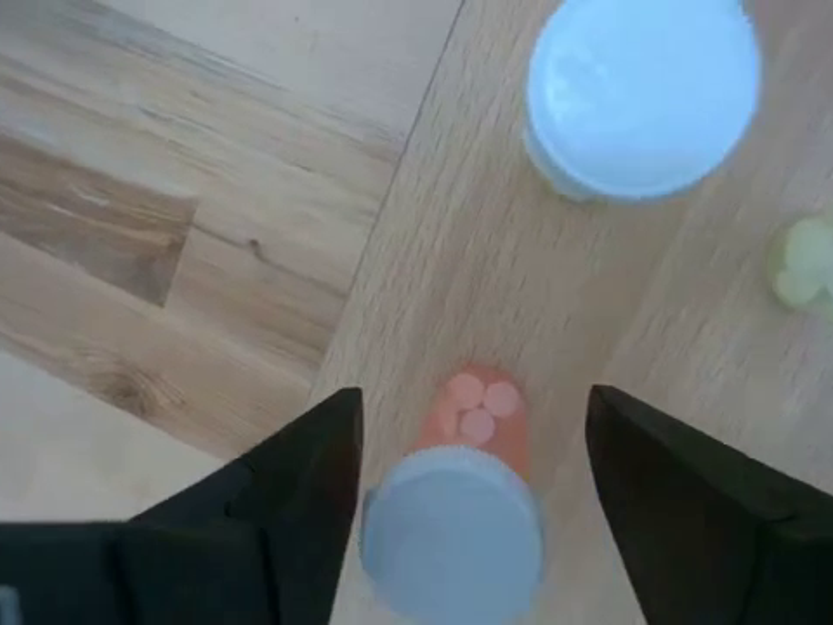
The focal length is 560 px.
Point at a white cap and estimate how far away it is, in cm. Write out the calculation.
Position in the image: (450, 535)
Opposite edges: (361, 535), (540, 535)
Apparent size = 540 − 361 = 179 px
True size ≈ 2.5 cm
Depth = focal length × true size ÷ apparent size = 560 × 2.5 ÷ 179 = 7.8 cm
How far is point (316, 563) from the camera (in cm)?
7.7
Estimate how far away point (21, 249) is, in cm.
21.0
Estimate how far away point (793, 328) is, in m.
0.124
